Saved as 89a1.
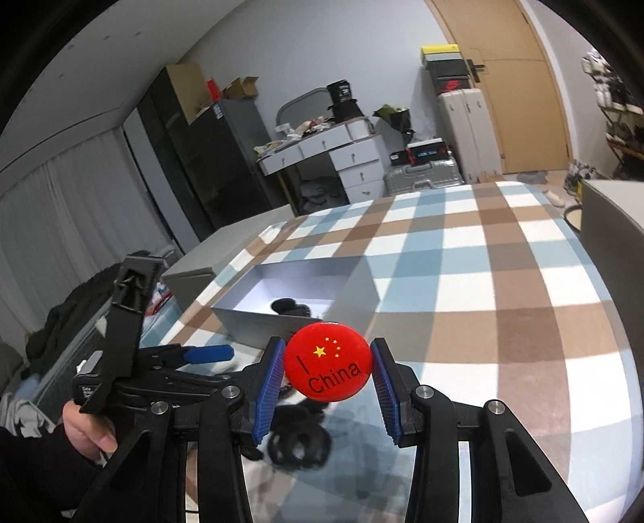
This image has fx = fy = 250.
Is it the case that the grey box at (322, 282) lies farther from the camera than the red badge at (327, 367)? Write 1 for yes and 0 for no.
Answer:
1
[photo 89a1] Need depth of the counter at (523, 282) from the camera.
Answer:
0.205m
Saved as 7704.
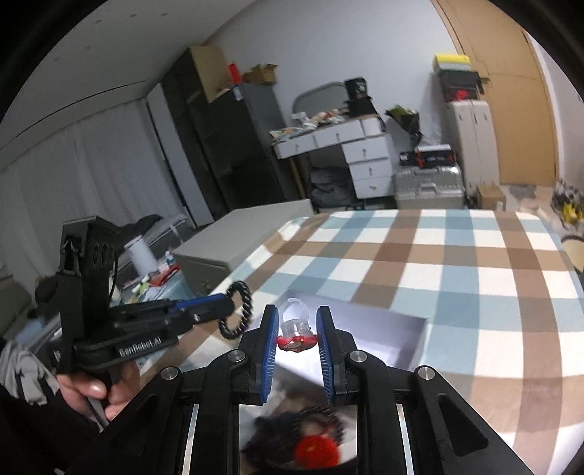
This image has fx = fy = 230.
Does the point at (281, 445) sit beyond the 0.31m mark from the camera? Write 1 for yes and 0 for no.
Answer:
0
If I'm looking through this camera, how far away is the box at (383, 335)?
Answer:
0.223m
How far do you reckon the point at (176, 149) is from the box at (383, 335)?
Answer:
3.165m
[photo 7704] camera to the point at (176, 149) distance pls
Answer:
2.439m
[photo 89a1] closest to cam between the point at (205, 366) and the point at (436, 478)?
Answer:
the point at (436, 478)
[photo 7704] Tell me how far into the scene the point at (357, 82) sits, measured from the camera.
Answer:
1.218m
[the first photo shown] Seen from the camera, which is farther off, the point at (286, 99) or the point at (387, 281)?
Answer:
the point at (286, 99)
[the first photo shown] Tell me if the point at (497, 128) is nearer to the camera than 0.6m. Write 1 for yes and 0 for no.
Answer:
0
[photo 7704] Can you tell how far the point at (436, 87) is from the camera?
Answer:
1.204m
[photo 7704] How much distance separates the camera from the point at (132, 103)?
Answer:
2.127m
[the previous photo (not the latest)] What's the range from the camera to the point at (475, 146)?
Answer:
1.188m
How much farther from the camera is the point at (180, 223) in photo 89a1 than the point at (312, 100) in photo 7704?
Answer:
0.912m
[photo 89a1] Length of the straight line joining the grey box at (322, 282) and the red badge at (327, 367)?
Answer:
0.199m
